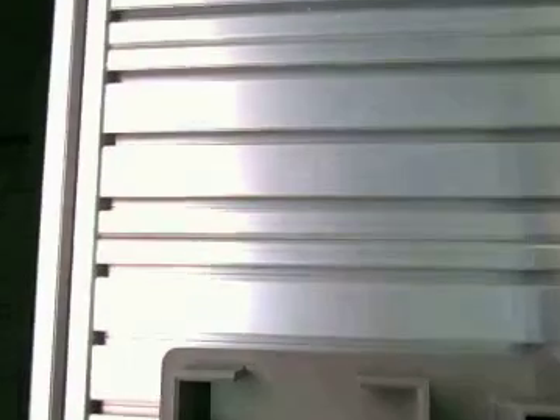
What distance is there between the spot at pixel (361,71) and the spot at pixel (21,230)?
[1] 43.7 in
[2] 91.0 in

[1] 43.7 in

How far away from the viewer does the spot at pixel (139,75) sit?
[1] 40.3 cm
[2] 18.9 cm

[1] 40.3 cm

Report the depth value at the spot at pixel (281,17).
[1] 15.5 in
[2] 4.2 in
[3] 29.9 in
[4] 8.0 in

[1] 15.5 in

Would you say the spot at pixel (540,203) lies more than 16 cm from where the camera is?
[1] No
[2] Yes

[2] Yes

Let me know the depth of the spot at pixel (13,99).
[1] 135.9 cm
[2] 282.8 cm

[1] 135.9 cm

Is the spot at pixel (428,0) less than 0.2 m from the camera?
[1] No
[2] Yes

[1] No

